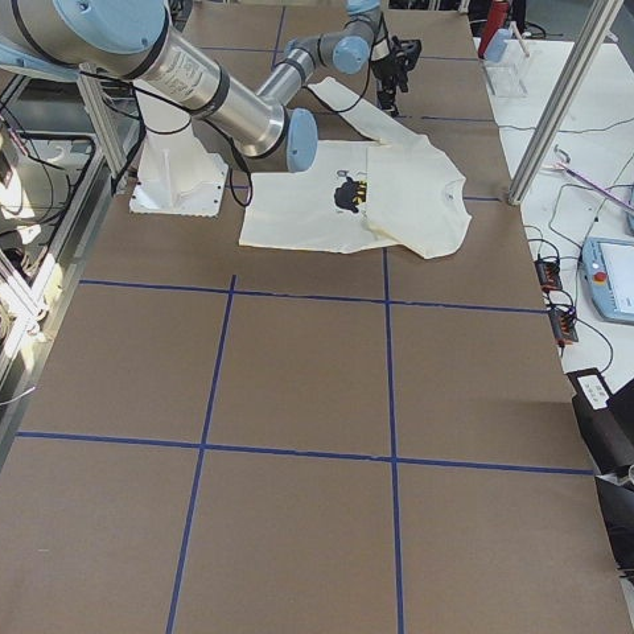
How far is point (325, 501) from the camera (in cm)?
96.1
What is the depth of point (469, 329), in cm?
119.1
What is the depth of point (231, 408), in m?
1.072
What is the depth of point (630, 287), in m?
1.368
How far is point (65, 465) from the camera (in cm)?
100.2
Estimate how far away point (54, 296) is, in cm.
227.9
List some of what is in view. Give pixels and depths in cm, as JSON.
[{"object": "aluminium frame post", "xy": [598, 25], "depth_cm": 101.7}, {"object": "wooden dowel stick", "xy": [522, 44], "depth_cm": 185.8}, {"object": "red bottle", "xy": [494, 23], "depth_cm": 198.7}, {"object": "reacher grabber stick", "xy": [608, 193], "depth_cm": 160.6}, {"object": "clear acrylic rack", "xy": [505, 62], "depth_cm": 193.9}]
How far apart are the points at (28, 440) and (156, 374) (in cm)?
29.0
